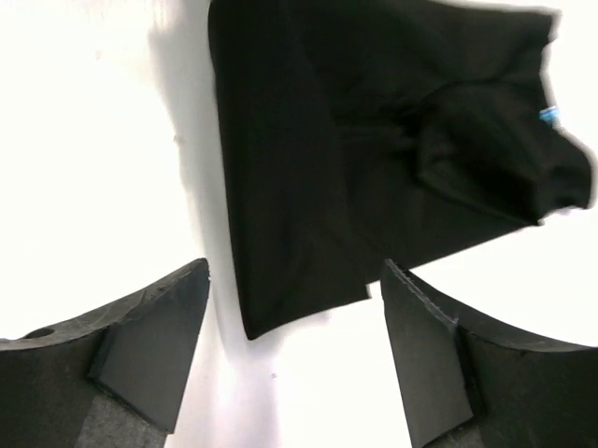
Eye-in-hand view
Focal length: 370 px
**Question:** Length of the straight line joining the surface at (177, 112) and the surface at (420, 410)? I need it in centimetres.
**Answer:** 18.8 cm or so.

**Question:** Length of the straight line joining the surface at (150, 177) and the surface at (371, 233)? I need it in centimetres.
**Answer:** 14.5 cm or so.

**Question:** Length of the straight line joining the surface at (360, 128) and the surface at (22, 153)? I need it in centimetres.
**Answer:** 19.5 cm or so.

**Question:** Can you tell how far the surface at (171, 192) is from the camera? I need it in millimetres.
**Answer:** Close to 201 mm.

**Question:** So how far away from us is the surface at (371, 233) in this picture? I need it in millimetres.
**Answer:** The camera is 256 mm from the surface at (371, 233).

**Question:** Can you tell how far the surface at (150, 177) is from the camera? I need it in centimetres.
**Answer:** The surface at (150, 177) sits about 19.7 cm away.

